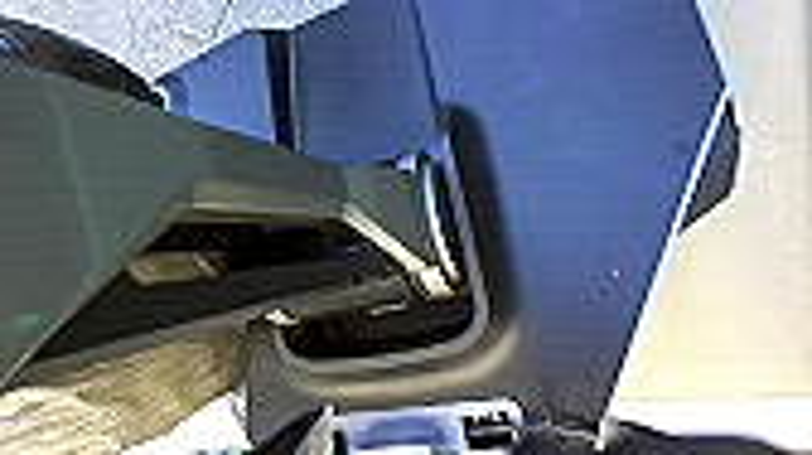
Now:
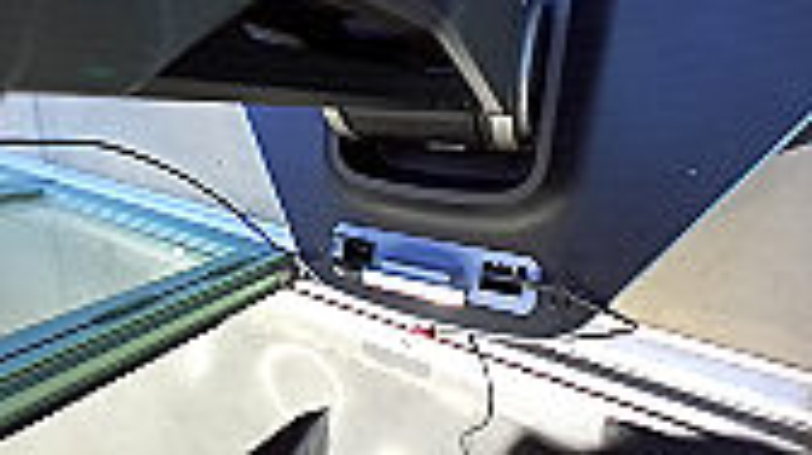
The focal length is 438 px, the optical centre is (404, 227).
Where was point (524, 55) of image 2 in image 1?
[429, 212]
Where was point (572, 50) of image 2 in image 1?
[472, 196]
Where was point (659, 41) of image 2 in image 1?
[540, 171]
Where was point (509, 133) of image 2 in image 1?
[441, 281]
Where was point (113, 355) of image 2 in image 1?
out of view
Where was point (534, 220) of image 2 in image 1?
[494, 358]
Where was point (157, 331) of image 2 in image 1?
out of view
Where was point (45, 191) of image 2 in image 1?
out of view
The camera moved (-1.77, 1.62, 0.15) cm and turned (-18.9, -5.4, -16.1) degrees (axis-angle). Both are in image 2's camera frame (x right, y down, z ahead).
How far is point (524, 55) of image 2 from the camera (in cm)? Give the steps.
In image 1: (429, 212)
Lens distortion: small
With the camera's turn undone = (429, 212) rotated by (18.9, 5.4, 16.1) degrees = (498, 76)
Shift in x = 498 - 524 = -26 px
Pixels from centre = 498 - 404 = 94 px
Depth = (focal length · move right - pixels from centre · move ahead) / shift = (438 · (-1.77) - 94 · 0.15) / (-26) = (-775.26 - 14.1) / (-26) = -789.36 / (-26) = 30.4 cm
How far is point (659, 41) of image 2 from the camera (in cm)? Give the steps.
In image 1: (540, 171)
Lens distortion: small
With the camera's turn undone = (540, 171) rotated by (18.9, 5.4, 16.1) degrees = (635, 62)
Shift in x = 635 - 659 = -24 px
Pixels from centre = 635 - 404 = 231 px
Depth = (focal length · move right - pixels from centre · move ahead) / shift = (438 · (-1.77) - 231 · 0.15) / (-24) = (-775.26 - 34.65) / (-24) = -809.91 / (-24) = 33.7 cm
